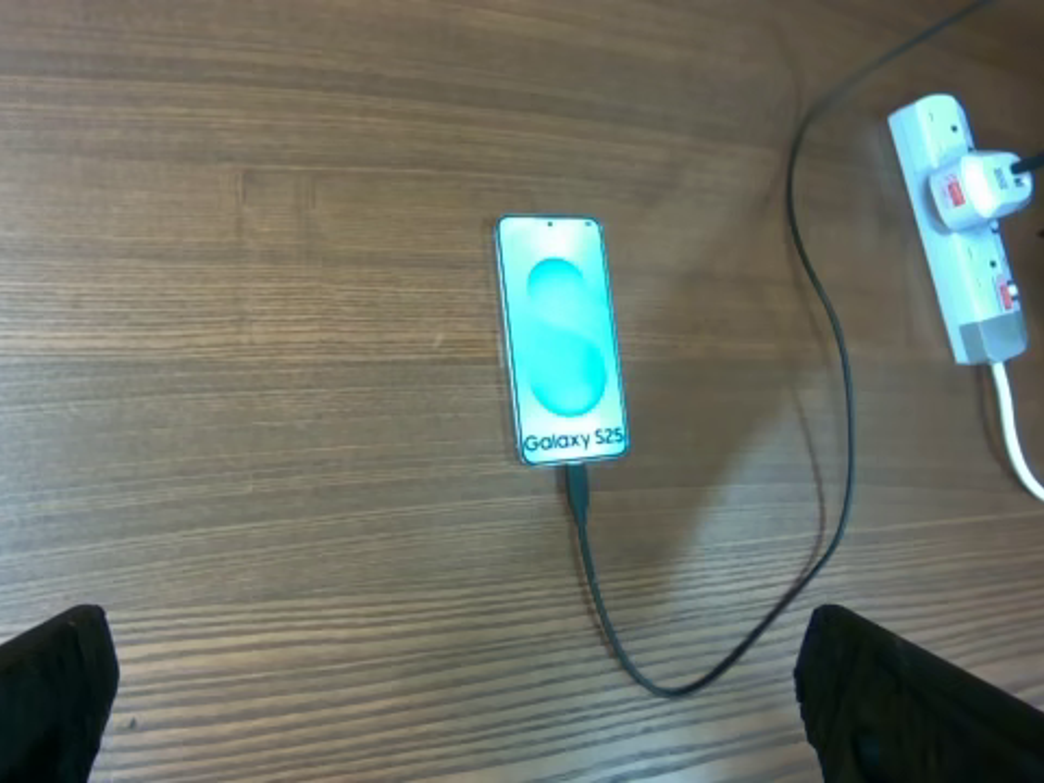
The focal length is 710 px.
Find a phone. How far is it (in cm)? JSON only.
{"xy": [555, 281], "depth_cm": 41.6}
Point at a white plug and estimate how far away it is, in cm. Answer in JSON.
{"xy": [979, 192], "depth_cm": 48.9}
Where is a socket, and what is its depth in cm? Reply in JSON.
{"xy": [971, 272], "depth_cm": 52.0}
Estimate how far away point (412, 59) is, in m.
0.41
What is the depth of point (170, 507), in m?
0.34
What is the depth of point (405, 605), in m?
0.37
